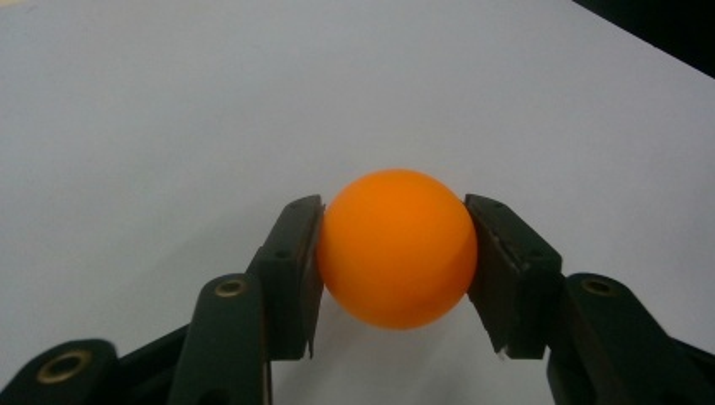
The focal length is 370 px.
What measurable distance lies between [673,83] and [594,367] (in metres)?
0.289

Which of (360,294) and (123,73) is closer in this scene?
(360,294)

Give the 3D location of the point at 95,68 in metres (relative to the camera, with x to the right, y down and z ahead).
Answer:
(-0.123, -0.063, 0.170)

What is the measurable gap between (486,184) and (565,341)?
0.388ft

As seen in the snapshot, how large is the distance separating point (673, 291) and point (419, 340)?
12.3 cm

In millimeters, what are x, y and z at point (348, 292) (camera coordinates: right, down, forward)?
(-2, 18, 75)

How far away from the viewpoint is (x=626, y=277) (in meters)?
0.161

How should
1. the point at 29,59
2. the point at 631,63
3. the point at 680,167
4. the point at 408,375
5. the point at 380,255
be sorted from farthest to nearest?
the point at 631,63 > the point at 680,167 > the point at 29,59 > the point at 408,375 > the point at 380,255

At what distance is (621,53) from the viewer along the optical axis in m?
0.260

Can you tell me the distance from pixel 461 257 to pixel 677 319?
0.480ft

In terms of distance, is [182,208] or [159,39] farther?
[159,39]

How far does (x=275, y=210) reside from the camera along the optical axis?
0.490 ft

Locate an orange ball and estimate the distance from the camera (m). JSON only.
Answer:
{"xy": [397, 247], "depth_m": 0.067}

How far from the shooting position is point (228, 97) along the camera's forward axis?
17.6cm

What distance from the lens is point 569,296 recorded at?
6.3cm

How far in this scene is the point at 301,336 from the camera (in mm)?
72

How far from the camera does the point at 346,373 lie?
12.2 cm

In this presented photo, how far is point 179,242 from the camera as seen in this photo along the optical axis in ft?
0.444
